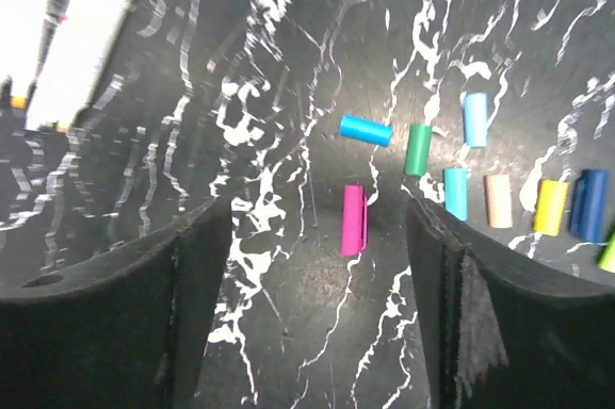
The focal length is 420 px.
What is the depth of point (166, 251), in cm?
9.2
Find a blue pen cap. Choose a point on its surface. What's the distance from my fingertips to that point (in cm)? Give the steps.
Where the fingertips would meet: at (319, 204), depth ≈ 14.9 cm
Blue pen cap: at (476, 100), depth ≈ 24.0 cm
Ahead = object depth - fingertip depth = 24.0 - 14.9 = 9.1 cm
Right of the fingertips ≈ 8.6 cm
Down from the fingertips ≈ -4.9 cm
Straight-line distance = √(ahead² + right² + down²) = √(9.1² + 8.6² + (-4.9)²) = 13.4 cm
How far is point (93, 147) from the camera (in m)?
0.279
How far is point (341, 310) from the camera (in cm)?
25.7
